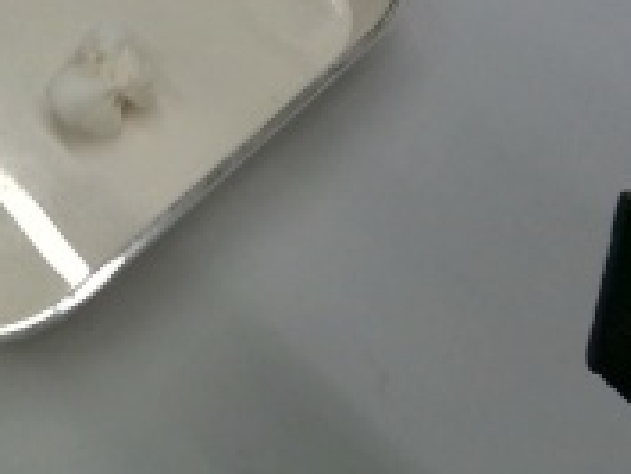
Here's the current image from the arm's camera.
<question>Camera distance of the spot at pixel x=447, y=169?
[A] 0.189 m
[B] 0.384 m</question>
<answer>A</answer>
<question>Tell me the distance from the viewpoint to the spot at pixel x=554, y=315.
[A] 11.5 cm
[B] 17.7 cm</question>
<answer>B</answer>
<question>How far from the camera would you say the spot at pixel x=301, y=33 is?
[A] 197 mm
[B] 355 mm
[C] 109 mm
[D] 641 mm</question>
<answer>A</answer>
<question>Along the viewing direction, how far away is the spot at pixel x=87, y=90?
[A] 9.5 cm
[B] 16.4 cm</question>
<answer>B</answer>
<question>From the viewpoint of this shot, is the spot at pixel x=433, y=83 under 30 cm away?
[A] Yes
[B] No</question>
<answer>A</answer>
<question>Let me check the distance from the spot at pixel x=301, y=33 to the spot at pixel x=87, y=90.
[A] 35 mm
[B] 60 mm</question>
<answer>B</answer>
